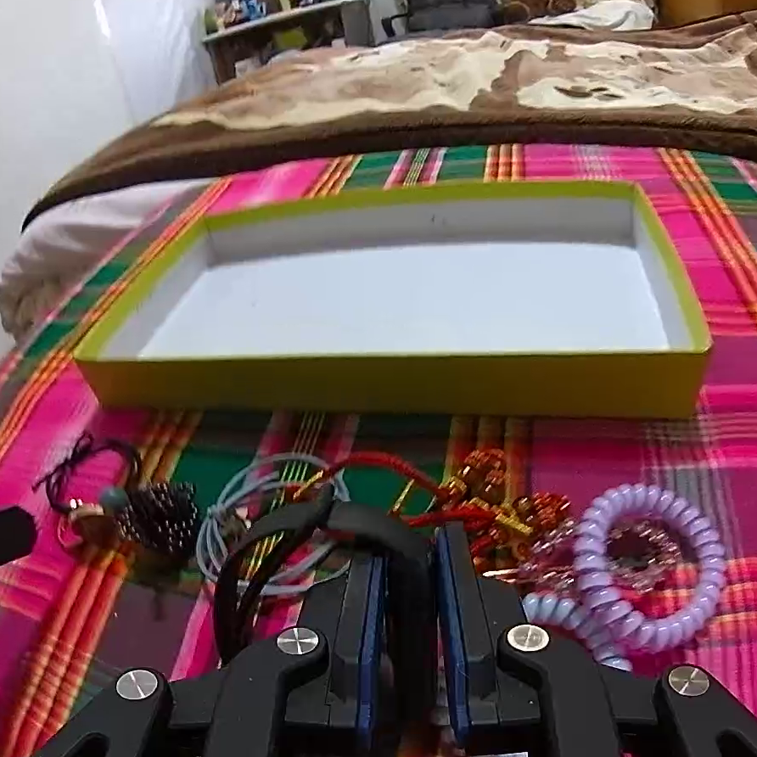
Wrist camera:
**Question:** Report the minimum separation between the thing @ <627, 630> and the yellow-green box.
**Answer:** 4 cm

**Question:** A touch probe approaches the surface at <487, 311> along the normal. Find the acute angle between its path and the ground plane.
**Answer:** 89°

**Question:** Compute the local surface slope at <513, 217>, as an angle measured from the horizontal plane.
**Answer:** 70°

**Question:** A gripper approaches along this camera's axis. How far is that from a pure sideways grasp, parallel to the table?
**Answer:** 42°

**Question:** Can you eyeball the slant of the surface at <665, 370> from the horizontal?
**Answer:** 89°

